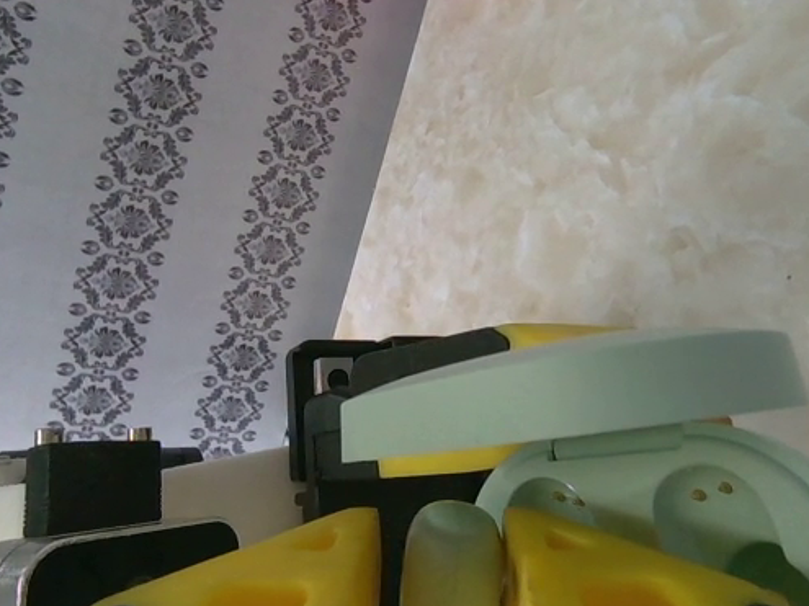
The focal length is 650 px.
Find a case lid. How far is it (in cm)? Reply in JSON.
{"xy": [612, 381], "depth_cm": 6.0}
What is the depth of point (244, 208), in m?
0.634
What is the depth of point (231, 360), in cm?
67.1
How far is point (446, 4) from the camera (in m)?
0.576
